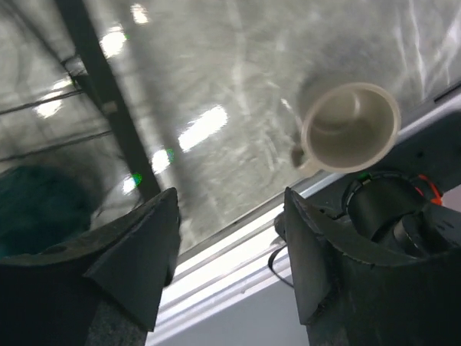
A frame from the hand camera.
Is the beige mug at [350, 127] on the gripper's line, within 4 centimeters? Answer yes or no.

no

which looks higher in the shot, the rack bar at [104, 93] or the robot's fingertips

the rack bar at [104, 93]

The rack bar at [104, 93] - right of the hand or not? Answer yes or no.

no

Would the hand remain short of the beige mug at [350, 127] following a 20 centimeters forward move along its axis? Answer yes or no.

no

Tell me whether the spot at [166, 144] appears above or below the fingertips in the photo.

above

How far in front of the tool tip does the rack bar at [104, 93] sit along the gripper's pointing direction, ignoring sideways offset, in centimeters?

roughly 7.2 centimeters

